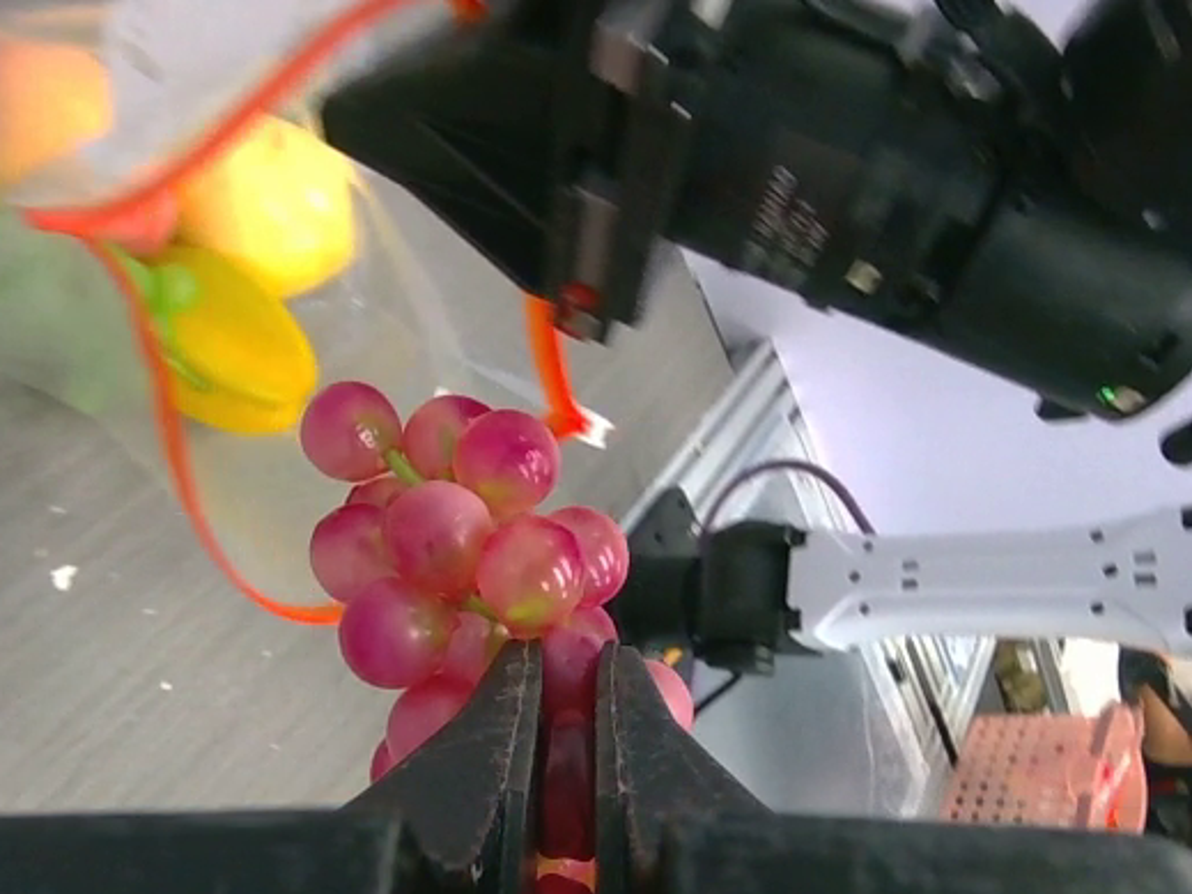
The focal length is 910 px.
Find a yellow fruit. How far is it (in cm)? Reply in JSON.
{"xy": [246, 366], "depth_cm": 35.5}
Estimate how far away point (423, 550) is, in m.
0.140
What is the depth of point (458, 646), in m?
0.145
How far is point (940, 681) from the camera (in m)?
1.081
